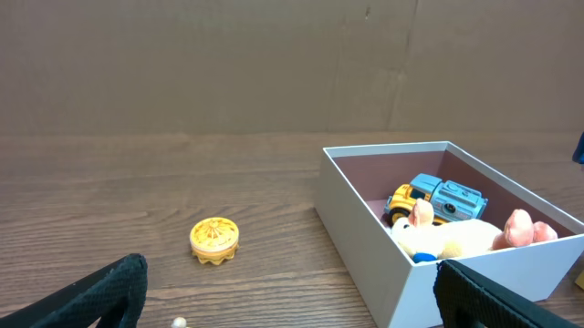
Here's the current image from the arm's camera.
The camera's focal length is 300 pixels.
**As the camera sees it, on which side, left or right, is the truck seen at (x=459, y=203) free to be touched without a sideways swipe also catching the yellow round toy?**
right

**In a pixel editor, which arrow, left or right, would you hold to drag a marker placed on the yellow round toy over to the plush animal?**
right

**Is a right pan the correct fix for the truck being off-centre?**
yes

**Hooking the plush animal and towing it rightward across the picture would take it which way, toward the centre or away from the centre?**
away from the centre

